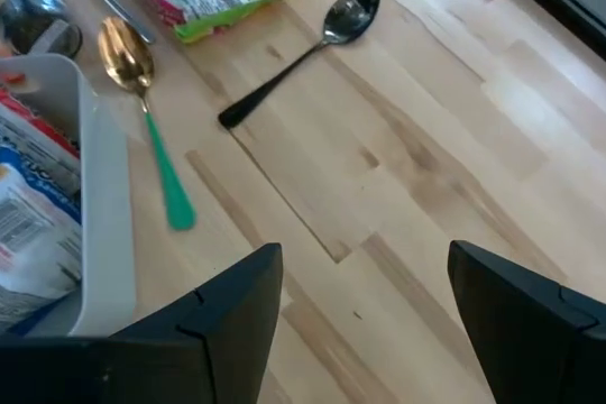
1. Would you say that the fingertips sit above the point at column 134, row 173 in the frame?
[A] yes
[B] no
[B]
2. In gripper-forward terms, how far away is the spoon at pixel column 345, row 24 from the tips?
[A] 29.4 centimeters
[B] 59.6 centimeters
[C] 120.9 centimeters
[A]
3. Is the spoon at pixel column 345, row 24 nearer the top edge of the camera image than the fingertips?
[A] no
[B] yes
[B]
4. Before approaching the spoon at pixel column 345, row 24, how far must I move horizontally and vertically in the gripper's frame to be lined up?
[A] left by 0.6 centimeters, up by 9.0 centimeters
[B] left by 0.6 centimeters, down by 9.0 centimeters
[A]
